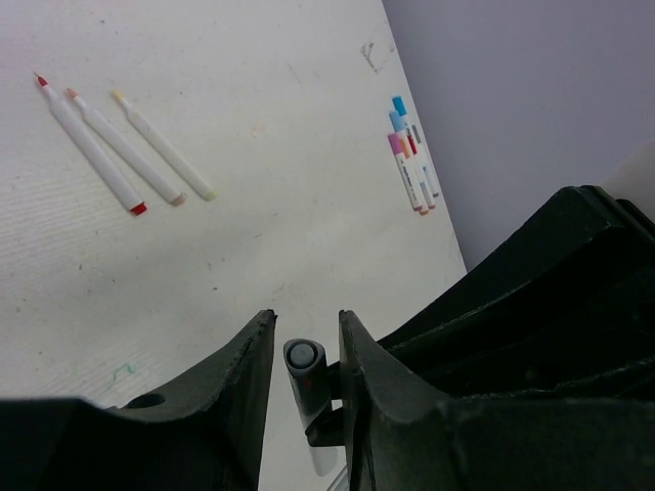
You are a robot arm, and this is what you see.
Check: the spot at [363, 62] nearer than 30 cm to camera? (Y/N)
N
Is the spot at [299, 196] more remote from the camera than the spot at [170, 208]? (Y/N)
Y
Next: the spot at [340, 100] or the spot at [279, 147], which is closer to the camera?
The spot at [279, 147] is nearer.
distance from camera to the spot at [157, 93] (centimetres)?
33.7 cm.
